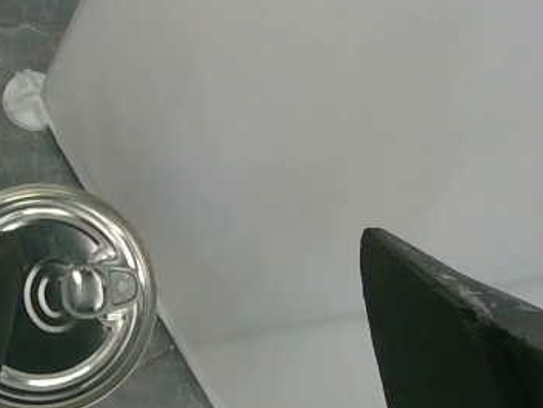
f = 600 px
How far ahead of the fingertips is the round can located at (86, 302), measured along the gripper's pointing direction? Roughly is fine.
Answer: 1 in
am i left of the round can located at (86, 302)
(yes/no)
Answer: no
